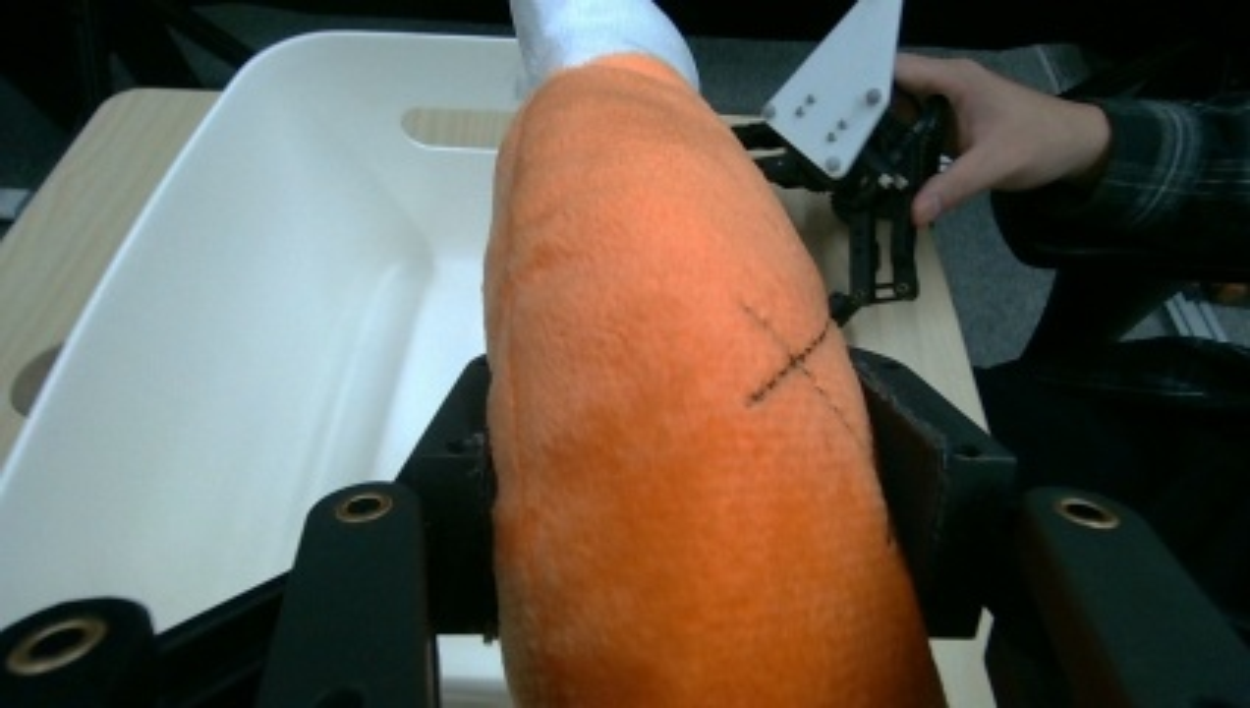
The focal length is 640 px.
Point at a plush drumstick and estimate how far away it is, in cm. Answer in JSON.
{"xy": [706, 585], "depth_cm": 6.2}
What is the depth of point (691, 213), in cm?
7.9
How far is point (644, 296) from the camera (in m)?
0.073
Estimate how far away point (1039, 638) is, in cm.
6.3
